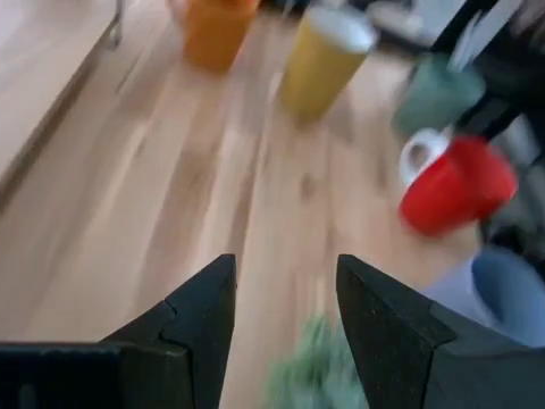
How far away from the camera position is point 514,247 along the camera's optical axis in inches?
17.75

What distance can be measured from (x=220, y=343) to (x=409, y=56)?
2.573ft

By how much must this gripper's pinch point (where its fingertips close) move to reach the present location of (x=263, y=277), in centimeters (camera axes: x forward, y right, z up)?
(24.4, -1.4, -5.0)

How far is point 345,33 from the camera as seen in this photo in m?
0.437

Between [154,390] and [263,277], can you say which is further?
[263,277]

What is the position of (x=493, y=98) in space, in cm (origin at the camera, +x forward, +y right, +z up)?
(78.0, 45.9, 22.1)

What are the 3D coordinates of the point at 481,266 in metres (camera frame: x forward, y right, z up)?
(0.349, 0.195, -0.058)

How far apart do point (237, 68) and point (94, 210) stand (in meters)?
0.302

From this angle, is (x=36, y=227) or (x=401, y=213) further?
(x=401, y=213)

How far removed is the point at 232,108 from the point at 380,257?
0.259 meters

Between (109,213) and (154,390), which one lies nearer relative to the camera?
(154,390)

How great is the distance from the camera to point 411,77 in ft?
1.905

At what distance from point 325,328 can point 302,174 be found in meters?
0.188

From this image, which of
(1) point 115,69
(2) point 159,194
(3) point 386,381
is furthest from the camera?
(1) point 115,69

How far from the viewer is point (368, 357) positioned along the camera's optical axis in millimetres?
84

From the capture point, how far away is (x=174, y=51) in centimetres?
49.8

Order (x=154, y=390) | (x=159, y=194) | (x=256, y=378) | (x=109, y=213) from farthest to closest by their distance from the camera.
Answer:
1. (x=159, y=194)
2. (x=109, y=213)
3. (x=256, y=378)
4. (x=154, y=390)

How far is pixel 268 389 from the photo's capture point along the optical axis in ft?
0.978

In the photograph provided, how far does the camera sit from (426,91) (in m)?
0.513

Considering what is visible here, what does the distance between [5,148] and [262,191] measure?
0.243m

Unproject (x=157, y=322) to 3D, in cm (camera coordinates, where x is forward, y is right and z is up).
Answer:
(6.5, -2.1, -2.1)

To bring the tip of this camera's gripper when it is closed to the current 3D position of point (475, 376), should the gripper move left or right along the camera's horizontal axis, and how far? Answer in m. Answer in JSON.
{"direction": "right", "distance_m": 0.022}

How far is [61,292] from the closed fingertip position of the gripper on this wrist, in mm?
248

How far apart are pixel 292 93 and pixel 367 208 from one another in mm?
182

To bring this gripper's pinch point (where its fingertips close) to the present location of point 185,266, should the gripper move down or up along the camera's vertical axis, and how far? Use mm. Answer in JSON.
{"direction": "down", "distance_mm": 36}

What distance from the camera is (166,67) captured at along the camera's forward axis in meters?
0.474

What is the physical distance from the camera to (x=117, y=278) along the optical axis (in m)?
0.303
